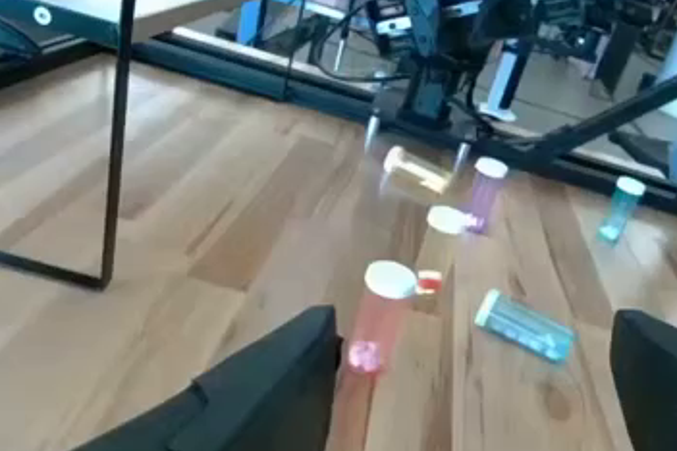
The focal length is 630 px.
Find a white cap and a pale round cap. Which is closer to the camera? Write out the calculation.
White cap: at (390, 276), depth ≈ 32.8 cm
Pale round cap: at (492, 168), depth ≈ 53.1 cm
Depths: 32.8 < 53.1
Closer: white cap
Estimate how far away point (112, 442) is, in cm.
6.1
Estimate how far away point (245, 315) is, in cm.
36.1
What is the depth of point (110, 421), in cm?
27.0
